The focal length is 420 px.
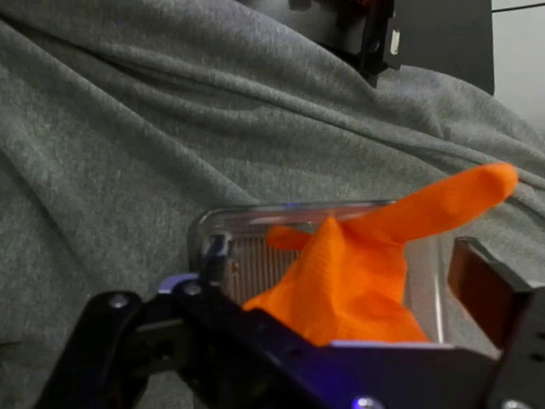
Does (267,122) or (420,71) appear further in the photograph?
(420,71)

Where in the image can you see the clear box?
(239, 214)

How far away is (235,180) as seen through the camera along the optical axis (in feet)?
0.82

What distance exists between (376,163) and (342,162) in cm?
3.0

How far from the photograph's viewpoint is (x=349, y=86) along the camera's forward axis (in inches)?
11.14

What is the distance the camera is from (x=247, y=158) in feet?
0.83

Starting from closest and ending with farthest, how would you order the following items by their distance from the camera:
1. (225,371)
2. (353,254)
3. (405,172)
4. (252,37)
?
1. (225,371)
2. (353,254)
3. (252,37)
4. (405,172)

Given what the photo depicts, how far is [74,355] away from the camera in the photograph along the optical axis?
87 millimetres

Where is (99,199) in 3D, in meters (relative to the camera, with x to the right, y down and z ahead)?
(-0.086, -0.003, 0.206)

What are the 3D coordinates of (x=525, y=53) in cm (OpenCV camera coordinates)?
(41.3, -24.7, 68.8)

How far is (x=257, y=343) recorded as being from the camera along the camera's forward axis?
86 millimetres

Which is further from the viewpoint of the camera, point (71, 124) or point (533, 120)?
point (533, 120)

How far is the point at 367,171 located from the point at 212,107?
0.12 metres

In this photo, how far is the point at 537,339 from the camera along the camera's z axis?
3.56 inches

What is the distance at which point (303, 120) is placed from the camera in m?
0.26

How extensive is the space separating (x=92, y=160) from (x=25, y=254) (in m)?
0.05

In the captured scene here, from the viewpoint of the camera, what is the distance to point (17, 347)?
182 mm

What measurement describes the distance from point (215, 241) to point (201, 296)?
38 millimetres
